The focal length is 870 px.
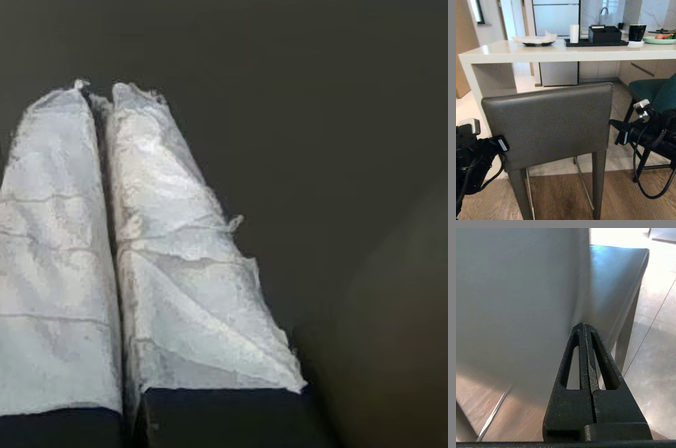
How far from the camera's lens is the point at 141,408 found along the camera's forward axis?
87 millimetres

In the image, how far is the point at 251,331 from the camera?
0.320ft

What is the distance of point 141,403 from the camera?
0.087m

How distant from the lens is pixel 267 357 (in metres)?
0.095

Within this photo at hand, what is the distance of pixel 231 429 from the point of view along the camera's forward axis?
0.283 ft

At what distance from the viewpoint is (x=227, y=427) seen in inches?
3.40

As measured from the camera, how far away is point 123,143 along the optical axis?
0.122 meters

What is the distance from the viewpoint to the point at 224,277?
0.337 ft

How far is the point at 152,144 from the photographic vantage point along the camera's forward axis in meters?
0.122
